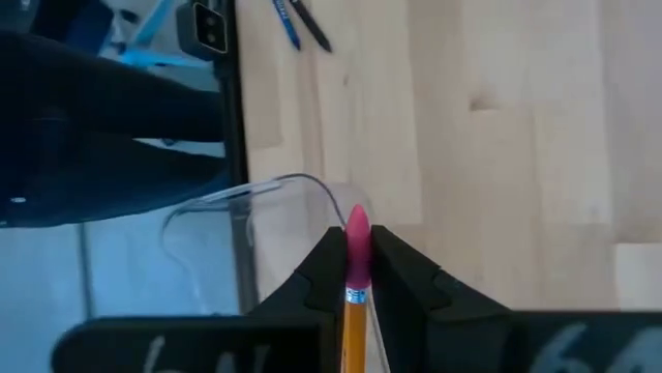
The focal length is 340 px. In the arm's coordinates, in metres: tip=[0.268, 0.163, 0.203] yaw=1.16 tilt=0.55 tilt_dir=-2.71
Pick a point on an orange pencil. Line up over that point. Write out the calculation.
Orange pencil: at (357, 229)
Where the gripper would land: (441, 204)
Error right in the image ≈ 0.001 m
Error up in the image ≈ 0.006 m (measured in the arm's xy plane; from this camera angle, the point appears below the landing spot)
Image right, in the arm's axes = (cos(yaw), sin(yaw)) = (cos(1.16), sin(1.16)) = (0.399, 0.917)
Image up, in the arm's axes = (-sin(yaw), cos(yaw)) = (-0.917, 0.399)
Move = error right × image right + error up × image up = 0.001 × (0.399, 0.917) + 0.006 × (-0.917, 0.399) = (-0.005, 0.003) m
Goal = tip + move = (0.268, 0.163) + (-0.005, 0.003) = (0.263, 0.166) m
Length of the move = √((-0.005)² + 0.003²) = 0.006 m
Lined up already (within 0.02 m)? 0.006 < 0.02, so yes
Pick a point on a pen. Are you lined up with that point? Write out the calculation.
Pen: at (293, 32)
Where the gripper would land: (441, 204)
Error right in the image ≈ -0.143 m
Error up in the image ≈ 0.174 m
Image right, in the arm's axes = (cos(yaw), sin(yaw)) = (cos(1.16), sin(1.16)) = (0.399, 0.917)
Image up, in the arm's axes = (-sin(yaw), cos(yaw)) = (-0.917, 0.399)
Move = error right × image right + error up × image up = -0.143 × (0.399, 0.917) + 0.174 × (-0.917, 0.399) = (-0.217, -0.062) m
Goal = tip + move = (0.268, 0.163) + (-0.217, -0.062) = (0.051, 0.101) m
Length of the move = √((-0.217)² + (-0.062)²) = 0.226 m
Lined up (within 0.02 m)? 0.226 ≥ 0.02, so no
